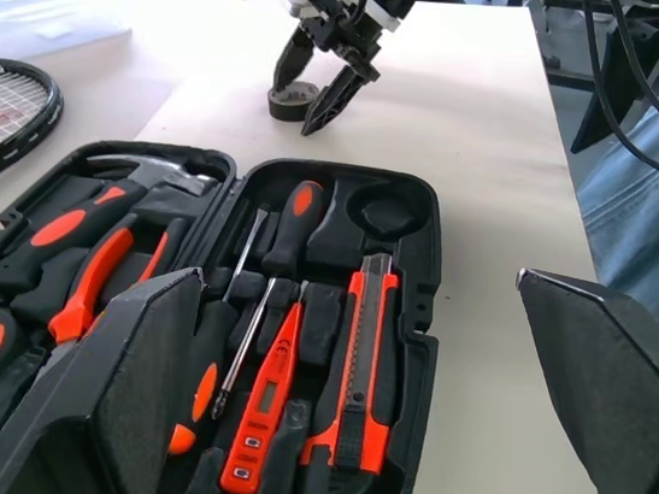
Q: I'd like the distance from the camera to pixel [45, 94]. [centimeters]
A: ~49.4 centimeters.
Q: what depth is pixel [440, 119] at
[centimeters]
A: ~45.5 centimeters.
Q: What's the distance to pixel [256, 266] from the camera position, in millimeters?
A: ~299 millimeters.
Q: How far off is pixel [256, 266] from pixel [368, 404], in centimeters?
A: ~11.6 centimeters.
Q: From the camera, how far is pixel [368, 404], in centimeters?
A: ~22.5 centimeters.
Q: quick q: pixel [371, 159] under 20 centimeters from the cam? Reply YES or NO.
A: NO.
